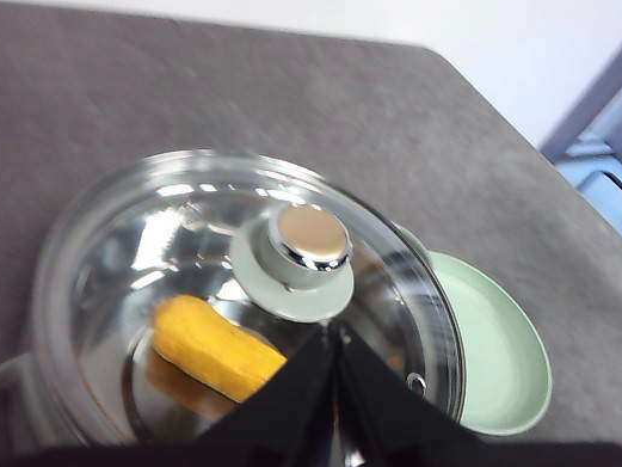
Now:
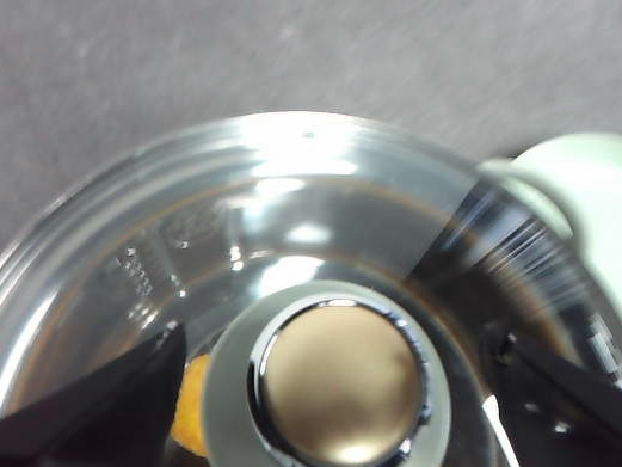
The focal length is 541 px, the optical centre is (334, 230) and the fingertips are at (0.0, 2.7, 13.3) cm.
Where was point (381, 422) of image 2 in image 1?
[327, 246]
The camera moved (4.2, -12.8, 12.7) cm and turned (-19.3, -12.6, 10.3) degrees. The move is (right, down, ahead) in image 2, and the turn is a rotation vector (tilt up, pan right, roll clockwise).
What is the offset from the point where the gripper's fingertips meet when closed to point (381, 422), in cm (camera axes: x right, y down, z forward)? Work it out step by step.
Match in image 1: (327, 246)
Lens distortion: small
Without the rotation = (327, 246) rotated by (19.3, 12.6, -10.3) degrees = (437, 47)
Shift in y = 47 - 422 = -375 px
Pixels from centre = 47 - 230 = -183 px
Depth = (focal length · move down - pixels from centre · move ahead) / shift = (541 · (-12.8) - (-183) · 12.7) / (-375) = (-6924.8 - (-2324.1)) / (-375) = -4600.7 / (-375) = 12.3 cm
Right of the camera = (x - centre x) · depth / focal length = (381 - 334) · 12.3 / 541 = 1.1 cm
Down from the camera = (y - centre y) · depth / focal length = (422 - 230) · 12.3 / 541 = 4.4 cm
From the fingertips = (right, down, depth) - fingertips = (1.1, 4.4, 12.3) - (0.0, 2.7, 13.3) = (1.1, 1.7, -1.0) cm
If I closed now, would that point be between the fingertips? maybe
